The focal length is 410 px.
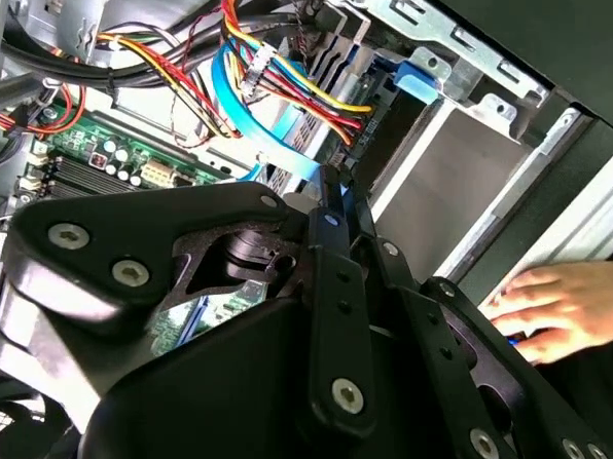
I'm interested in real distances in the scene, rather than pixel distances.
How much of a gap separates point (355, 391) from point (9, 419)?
1.211 ft

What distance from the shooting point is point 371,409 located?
0.06m

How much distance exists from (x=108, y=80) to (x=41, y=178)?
9.9 centimetres

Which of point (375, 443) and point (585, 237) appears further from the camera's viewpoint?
point (585, 237)

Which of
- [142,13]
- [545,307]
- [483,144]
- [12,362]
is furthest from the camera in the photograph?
[545,307]

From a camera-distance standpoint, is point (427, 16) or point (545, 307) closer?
point (427, 16)

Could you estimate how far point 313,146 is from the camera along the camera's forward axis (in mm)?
175

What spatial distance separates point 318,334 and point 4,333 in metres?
0.06

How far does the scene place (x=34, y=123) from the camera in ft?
0.86

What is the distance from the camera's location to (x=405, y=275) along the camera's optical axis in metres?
0.12

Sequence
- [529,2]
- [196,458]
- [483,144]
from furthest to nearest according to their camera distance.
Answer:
1. [483,144]
2. [529,2]
3. [196,458]

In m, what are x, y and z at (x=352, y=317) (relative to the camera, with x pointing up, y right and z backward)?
(-0.018, 0.009, -0.082)

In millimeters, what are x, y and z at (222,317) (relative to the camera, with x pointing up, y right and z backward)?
(-83, -79, -384)

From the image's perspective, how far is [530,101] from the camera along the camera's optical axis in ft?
0.52

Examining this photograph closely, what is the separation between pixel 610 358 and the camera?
53.4 cm

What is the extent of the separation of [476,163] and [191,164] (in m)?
0.20

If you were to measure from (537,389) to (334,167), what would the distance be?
0.10 meters

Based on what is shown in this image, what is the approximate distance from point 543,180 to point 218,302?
28.9 centimetres

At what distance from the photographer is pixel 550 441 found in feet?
0.26

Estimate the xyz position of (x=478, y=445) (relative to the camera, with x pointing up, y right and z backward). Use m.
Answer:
(-0.036, 0.028, -0.067)

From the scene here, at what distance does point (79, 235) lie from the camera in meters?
0.07

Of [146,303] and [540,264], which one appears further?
[540,264]

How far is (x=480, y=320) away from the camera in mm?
113
